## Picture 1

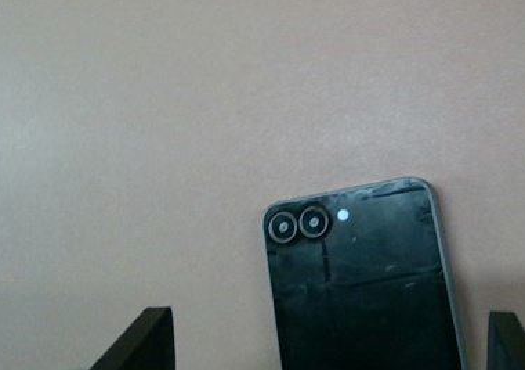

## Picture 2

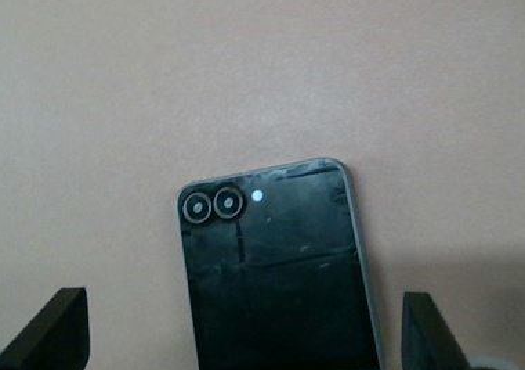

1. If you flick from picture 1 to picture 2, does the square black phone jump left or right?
left
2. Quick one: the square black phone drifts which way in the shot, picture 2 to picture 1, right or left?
right
